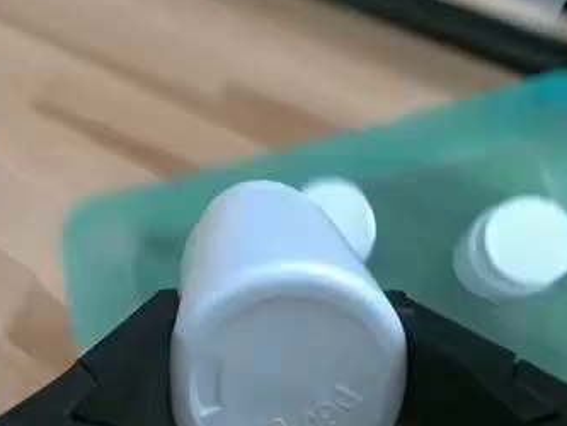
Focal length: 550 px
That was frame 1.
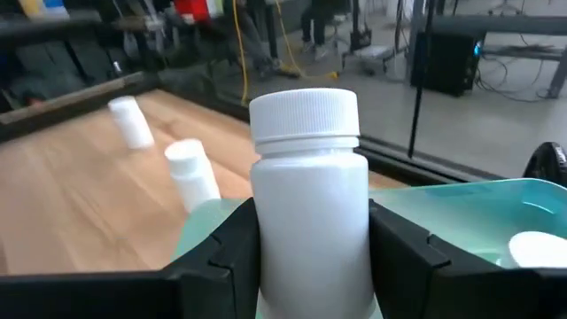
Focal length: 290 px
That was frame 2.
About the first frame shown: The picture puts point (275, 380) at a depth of 9 cm.
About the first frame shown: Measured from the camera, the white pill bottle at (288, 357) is 9 cm away.
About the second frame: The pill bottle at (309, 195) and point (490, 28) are 295 cm apart.
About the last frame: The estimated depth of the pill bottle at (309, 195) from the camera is 8 cm.
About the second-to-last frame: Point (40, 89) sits 36 cm from the camera.
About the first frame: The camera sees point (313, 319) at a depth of 8 cm.
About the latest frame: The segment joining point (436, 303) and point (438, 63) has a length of 283 cm.
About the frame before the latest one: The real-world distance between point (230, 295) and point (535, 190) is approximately 26 cm.
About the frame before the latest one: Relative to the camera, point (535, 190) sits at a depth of 30 cm.
